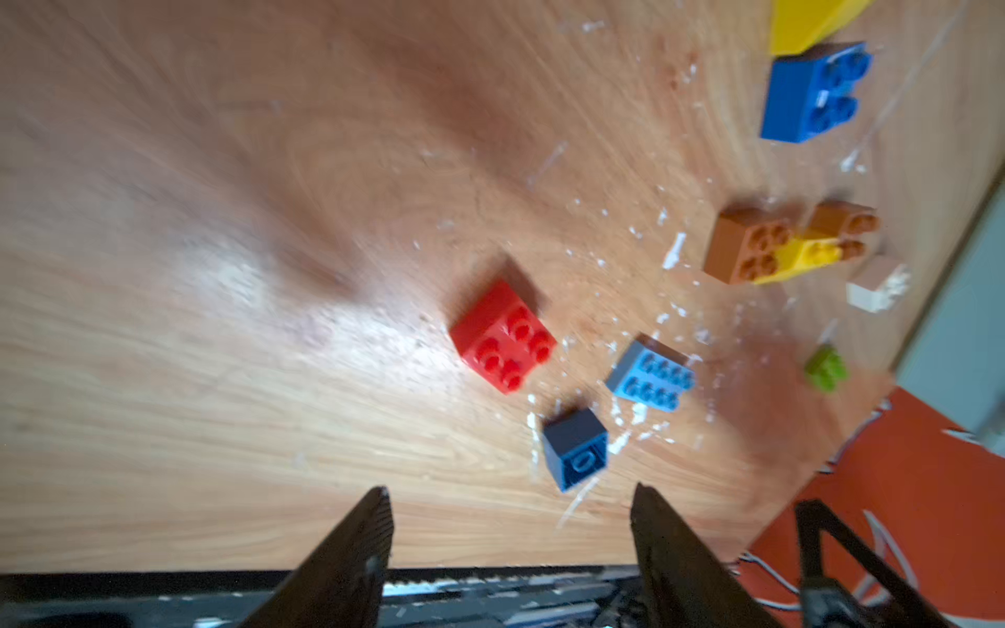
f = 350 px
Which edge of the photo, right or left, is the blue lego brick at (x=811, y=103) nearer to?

right

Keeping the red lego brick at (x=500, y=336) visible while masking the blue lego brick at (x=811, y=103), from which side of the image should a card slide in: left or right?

right

